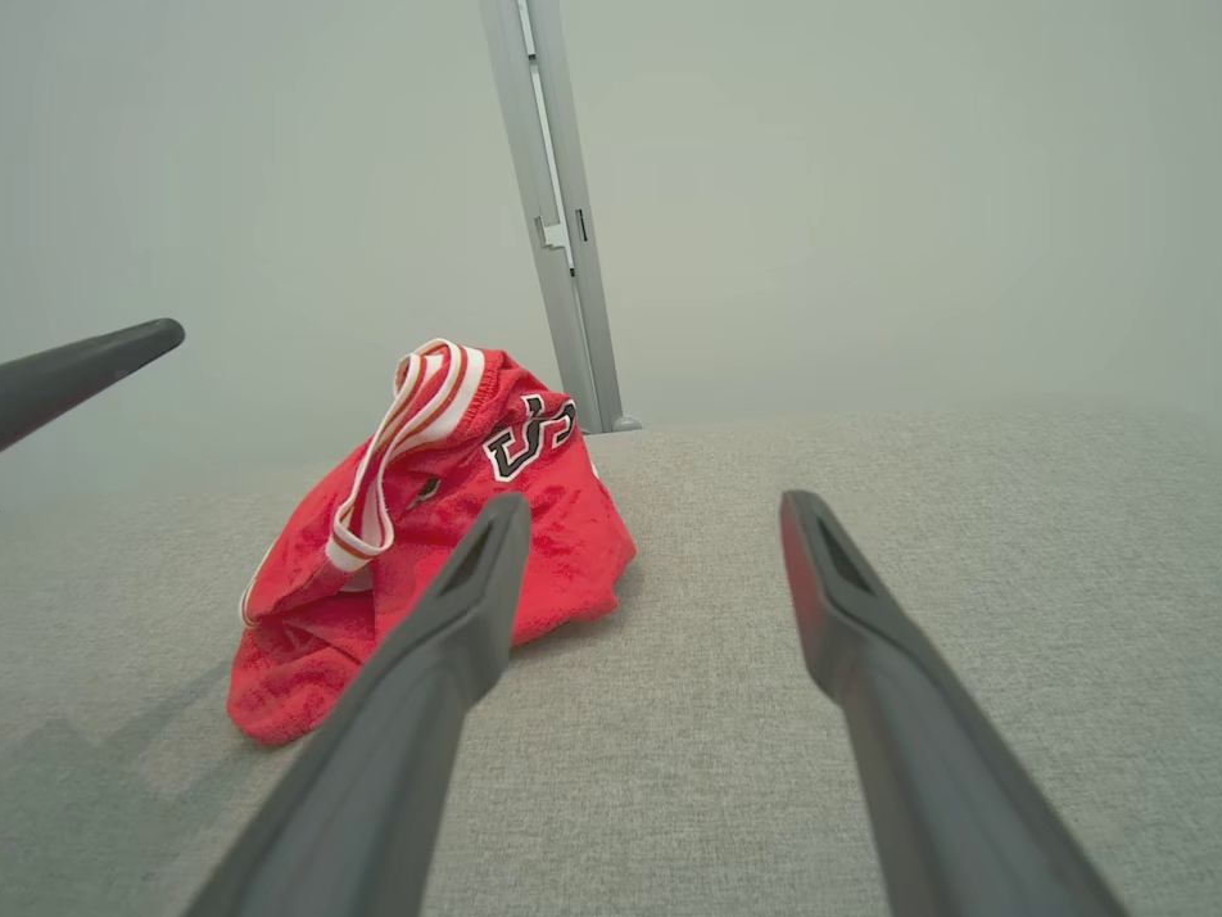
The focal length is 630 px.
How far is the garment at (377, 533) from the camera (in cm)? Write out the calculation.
True size ≈ 17.2 cm
Edge pixels: (247, 586), (586, 451)
Apparent size = √((586 - 247)² + (586 - 451)²) = 365 px
Depth = focal length × true size / apparent size = 630 × 17.2 / 365 = 29.7 cm
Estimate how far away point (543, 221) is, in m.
0.721
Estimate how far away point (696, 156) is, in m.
0.682
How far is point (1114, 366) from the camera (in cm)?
74.5
